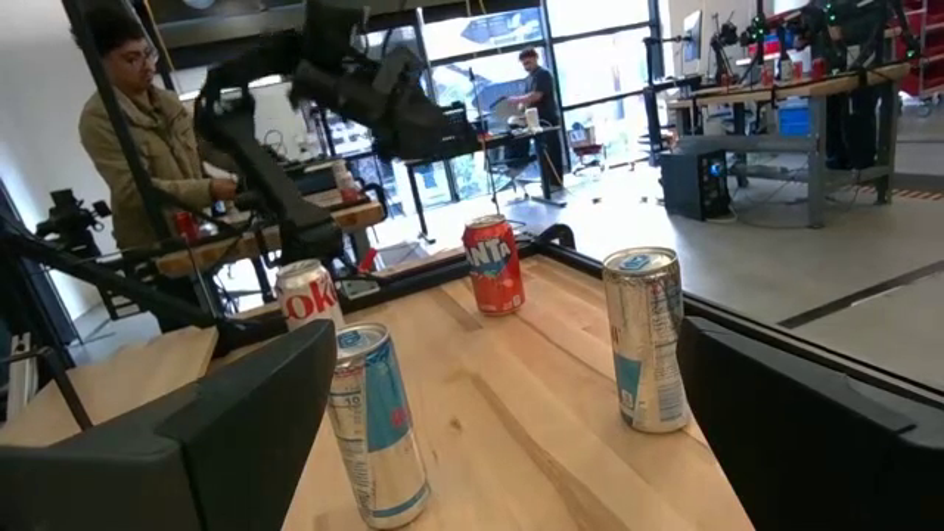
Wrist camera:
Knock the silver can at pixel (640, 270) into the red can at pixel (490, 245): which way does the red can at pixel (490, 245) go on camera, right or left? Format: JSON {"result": "left"}
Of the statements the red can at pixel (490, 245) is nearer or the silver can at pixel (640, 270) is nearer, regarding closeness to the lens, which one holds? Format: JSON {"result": "the silver can is nearer"}
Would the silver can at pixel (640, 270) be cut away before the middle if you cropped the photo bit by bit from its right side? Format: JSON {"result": "yes"}
